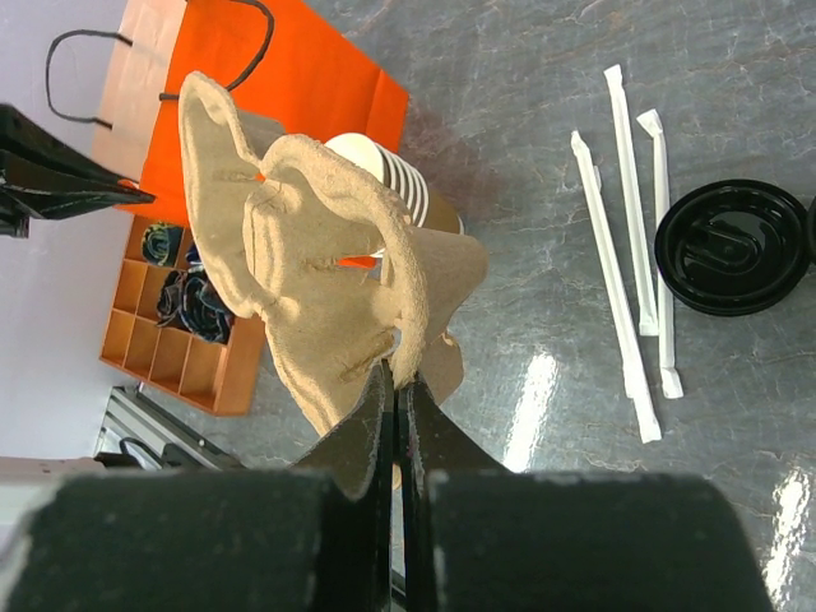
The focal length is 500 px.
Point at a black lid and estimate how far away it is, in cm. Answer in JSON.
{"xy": [732, 254], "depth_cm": 34.1}
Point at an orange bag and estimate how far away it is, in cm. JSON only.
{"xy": [313, 82], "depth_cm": 46.9}
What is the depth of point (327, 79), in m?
0.481
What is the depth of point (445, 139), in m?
0.543
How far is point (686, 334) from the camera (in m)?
0.382
